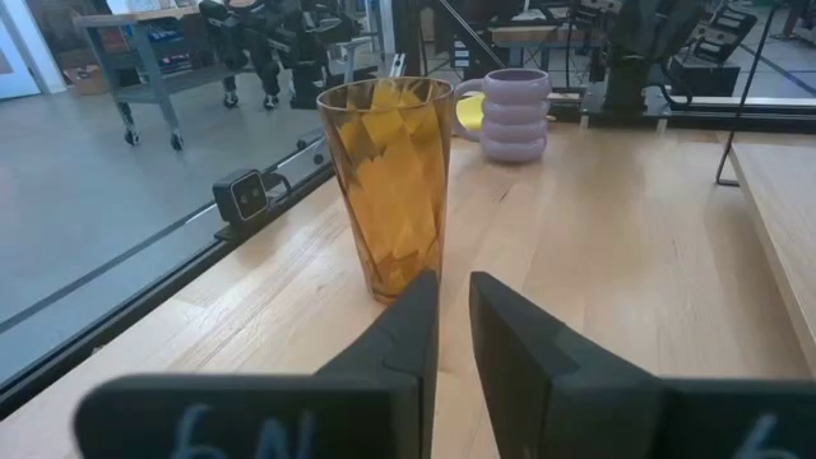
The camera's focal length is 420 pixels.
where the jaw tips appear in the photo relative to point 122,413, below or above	Above
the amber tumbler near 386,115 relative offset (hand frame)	Left by 0.02 metres, up by 0.03 metres, forward by 0.15 metres
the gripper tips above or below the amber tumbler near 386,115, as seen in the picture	Below
